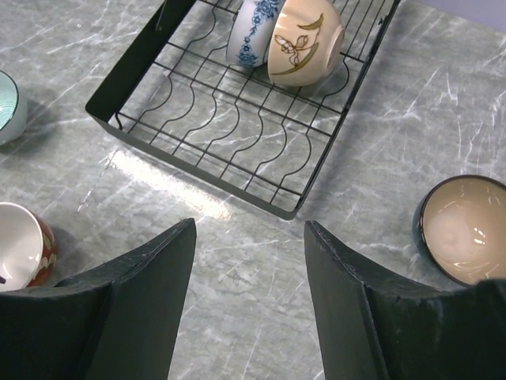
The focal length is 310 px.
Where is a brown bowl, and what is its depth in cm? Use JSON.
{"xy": [459, 222], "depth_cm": 38.6}
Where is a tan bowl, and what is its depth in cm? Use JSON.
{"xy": [308, 36], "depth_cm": 34.4}
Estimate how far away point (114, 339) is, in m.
0.069
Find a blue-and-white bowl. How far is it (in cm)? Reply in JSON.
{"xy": [257, 16], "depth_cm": 35.4}
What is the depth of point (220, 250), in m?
0.392
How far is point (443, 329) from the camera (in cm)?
4.2
